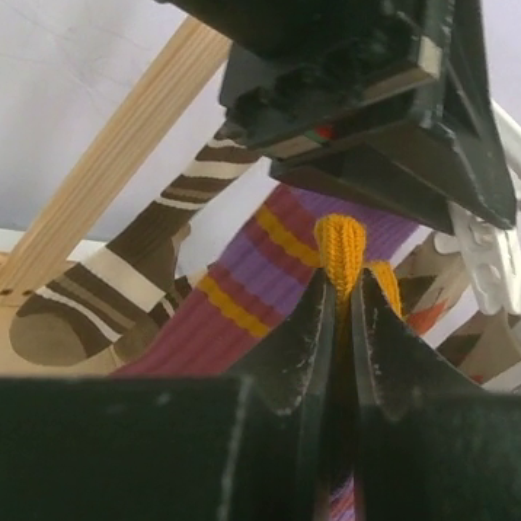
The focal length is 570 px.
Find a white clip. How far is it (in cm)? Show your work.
Position in the image: (491, 251)
Opposite edges: (464, 262), (520, 250)
Apparent span = sqrt((520 - 464)^2 + (262 - 250)^2) = 57 px
Real span ≈ 2.1 cm
Depth = focal length * real span / apparent span = 570 * 2.1 / 57 = 21.0 cm
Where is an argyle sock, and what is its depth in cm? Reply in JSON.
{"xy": [141, 256], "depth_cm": 40.0}
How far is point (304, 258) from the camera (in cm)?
30.0
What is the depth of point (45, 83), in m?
0.589
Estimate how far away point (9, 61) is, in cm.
55.0
